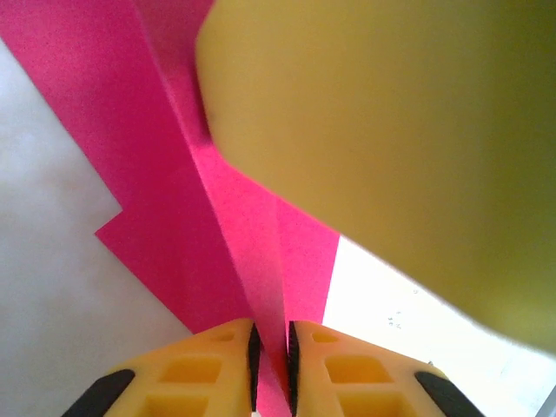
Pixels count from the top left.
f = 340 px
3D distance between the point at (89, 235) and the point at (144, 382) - 3.9 centimeters
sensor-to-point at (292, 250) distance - 10.8 centimeters
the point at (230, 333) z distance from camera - 8.1 centimeters
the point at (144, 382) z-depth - 6.1 centimeters
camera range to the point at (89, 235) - 8.2 centimeters
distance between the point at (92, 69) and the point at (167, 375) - 6.9 centimeters
